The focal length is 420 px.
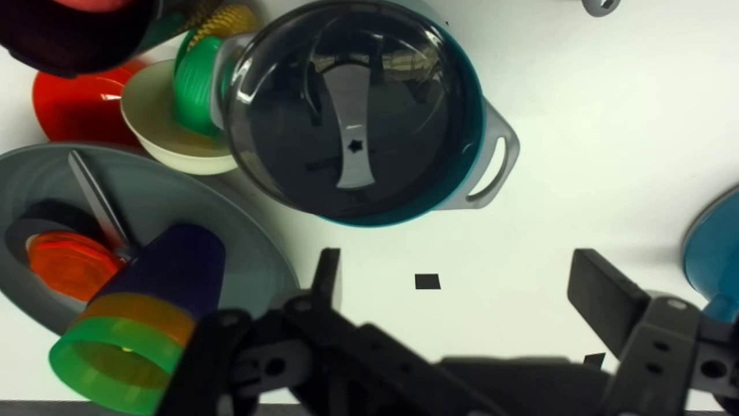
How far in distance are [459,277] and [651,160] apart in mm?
163

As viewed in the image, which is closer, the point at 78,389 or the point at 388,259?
the point at 78,389

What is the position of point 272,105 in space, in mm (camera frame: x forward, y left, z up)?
(183, 43, 45)

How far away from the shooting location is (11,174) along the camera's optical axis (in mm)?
290

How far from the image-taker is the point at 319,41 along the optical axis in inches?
6.63

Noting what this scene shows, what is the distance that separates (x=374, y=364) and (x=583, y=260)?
0.097 m

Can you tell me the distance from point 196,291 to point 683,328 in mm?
259

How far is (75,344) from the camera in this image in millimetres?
249

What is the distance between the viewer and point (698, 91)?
0.260 meters

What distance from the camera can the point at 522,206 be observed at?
1.034 ft

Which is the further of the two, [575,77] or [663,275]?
[663,275]

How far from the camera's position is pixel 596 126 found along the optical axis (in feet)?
0.911

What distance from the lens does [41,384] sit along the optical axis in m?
0.497

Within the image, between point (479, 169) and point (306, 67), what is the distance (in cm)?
9.6

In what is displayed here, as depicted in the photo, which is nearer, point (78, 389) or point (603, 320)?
point (603, 320)

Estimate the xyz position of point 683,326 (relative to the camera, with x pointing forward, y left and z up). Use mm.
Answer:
(105, -77, -29)

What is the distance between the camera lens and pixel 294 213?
329 millimetres
